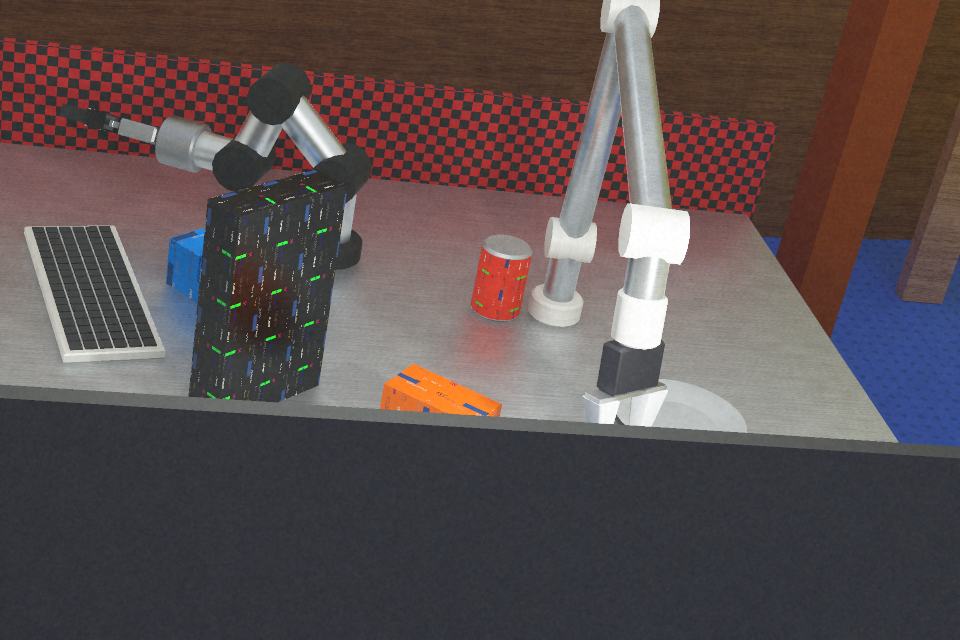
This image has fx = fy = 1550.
Relative to the camera, is the box at [266, 288] nearer than pixel [835, 567]? Answer yes or no. No
Measure how far the box at [266, 288] and the can at [501, 278] are from each other. Give it in meters. A rough figure will do. Reply in plain English. Straight-line distance, the box at [266, 288] to the can at [501, 278]: 0.5 m.
What's the distance from my viewpoint to pixel [235, 256] in meters? A rough figure will do. Reply in plain English. In this image, the depth of pixel [235, 256] is roughly 1.8 m.
Camera distance of the can at [501, 278] in meters? A rough figure will do. Reply in plain English. Along the camera's viewing axis, the can at [501, 278] is 2.2 m out.
